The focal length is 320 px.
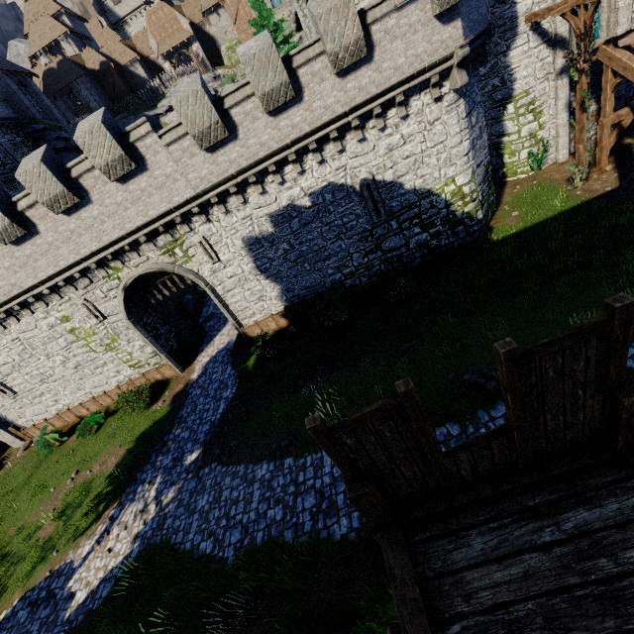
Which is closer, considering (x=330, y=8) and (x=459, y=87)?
(x=330, y=8)

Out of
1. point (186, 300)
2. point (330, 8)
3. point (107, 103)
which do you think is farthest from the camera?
point (107, 103)

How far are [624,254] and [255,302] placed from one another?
16323 mm

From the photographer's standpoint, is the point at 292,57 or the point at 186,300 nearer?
the point at 292,57

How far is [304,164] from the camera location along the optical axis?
14367 millimetres

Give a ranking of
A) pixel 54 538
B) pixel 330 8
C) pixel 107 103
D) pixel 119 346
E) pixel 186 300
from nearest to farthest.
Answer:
1. pixel 330 8
2. pixel 54 538
3. pixel 119 346
4. pixel 186 300
5. pixel 107 103

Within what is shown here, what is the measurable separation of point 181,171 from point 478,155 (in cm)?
1403

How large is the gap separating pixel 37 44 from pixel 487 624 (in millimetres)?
71526

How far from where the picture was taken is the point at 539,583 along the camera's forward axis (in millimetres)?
3229

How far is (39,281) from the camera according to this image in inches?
610

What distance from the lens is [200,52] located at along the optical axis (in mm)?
46688

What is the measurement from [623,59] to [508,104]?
16.5 ft

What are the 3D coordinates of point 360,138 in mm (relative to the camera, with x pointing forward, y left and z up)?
(13828, -1880, 7800)

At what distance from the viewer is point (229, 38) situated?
4625 centimetres

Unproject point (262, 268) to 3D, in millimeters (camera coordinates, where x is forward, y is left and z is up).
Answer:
(16938, 2938, 2567)

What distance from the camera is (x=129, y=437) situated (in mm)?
16891

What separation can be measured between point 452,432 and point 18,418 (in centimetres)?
2693

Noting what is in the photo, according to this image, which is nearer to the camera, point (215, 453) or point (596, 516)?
point (596, 516)

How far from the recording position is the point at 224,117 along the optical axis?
12.7 m

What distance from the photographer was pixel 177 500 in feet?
41.1

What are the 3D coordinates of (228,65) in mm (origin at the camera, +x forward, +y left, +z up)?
(47312, 13233, 37480)

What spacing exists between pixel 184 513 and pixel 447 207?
1783 cm

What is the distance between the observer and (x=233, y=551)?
944cm
